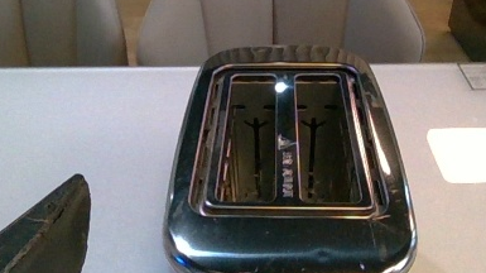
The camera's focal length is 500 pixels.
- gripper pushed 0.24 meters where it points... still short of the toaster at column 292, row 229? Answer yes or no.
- No.
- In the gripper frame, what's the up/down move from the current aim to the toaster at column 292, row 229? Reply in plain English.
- In the eye-in-hand camera, the up/down gap between the gripper's aim and the toaster at column 292, row 229 is 0.140 meters down.
